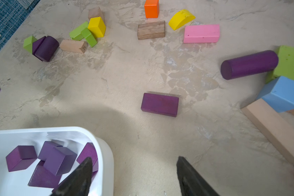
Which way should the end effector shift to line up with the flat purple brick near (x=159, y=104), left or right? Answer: right
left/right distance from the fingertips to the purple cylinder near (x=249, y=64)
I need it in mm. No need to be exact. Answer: 166mm right
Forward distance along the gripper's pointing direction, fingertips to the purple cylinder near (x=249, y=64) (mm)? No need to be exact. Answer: 114mm
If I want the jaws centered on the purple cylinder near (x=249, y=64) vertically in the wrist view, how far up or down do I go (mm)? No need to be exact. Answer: 53mm up
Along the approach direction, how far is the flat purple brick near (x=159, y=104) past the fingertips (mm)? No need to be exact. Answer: 110mm
